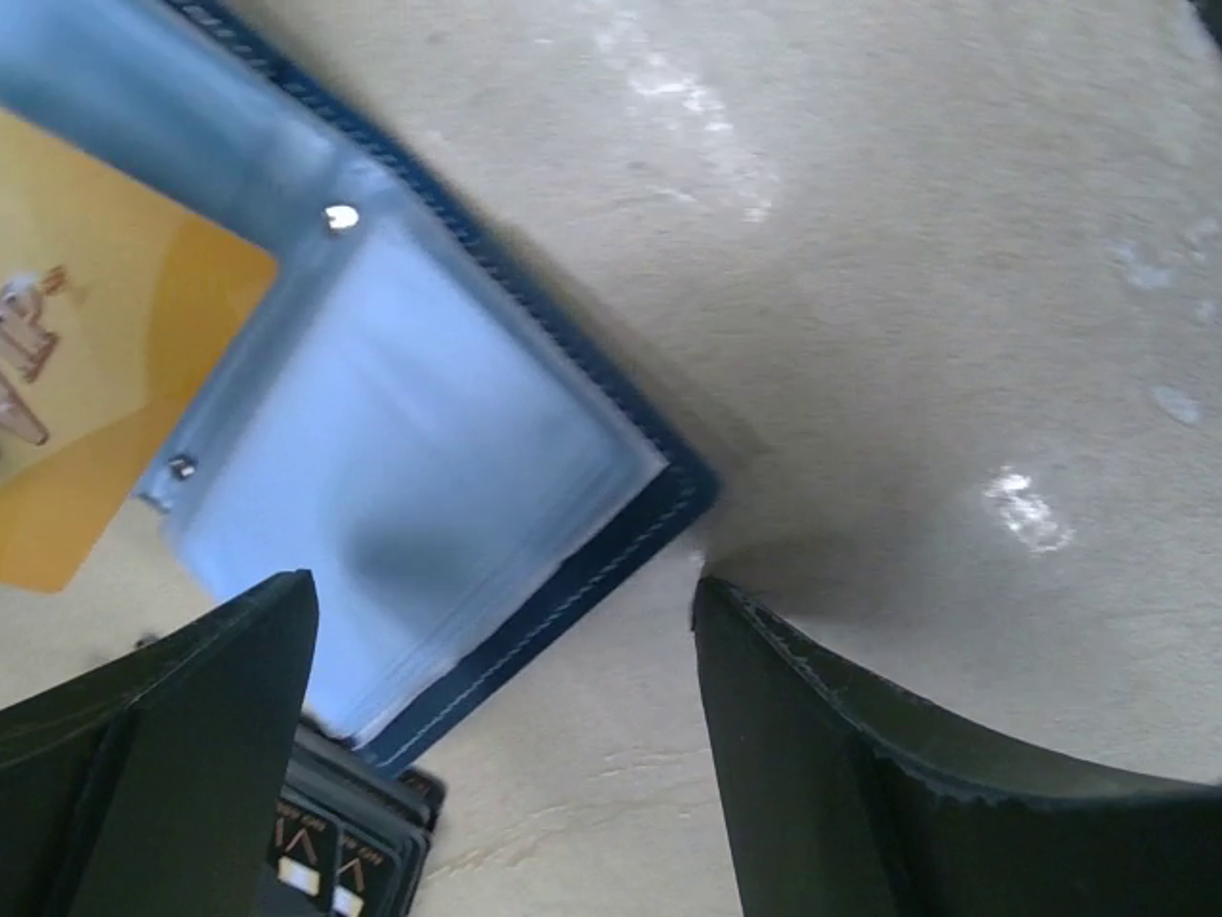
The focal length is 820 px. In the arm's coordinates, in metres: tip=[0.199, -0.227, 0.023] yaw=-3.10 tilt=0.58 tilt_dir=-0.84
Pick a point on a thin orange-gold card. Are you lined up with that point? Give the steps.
Thin orange-gold card: at (14, 285)
Where the gripper would land: (508, 594)
Gap right in the picture ≈ -0.059 m
Gap up in the picture ≈ 0.058 m
Picture right, in the arm's axes = (cos(yaw), sin(yaw)) = (cos(-3.10), sin(-3.10)) = (-0.999, -0.042)
Picture up, in the arm's axes = (-sin(yaw), cos(yaw)) = (0.042, -0.999)
Move = gap right * picture right + gap up * picture up = -0.059 * (-0.999, -0.042) + 0.058 * (0.042, -0.999) = (0.061, -0.055) m
Target = tip + move = (0.199, -0.227) + (0.061, -0.055) = (0.260, -0.282) m
Length of the move = sqrt(0.061^2 + (-0.055)^2) = 0.082 m
Lined up (within 0.02 m)? 0.082 >= 0.02, so no
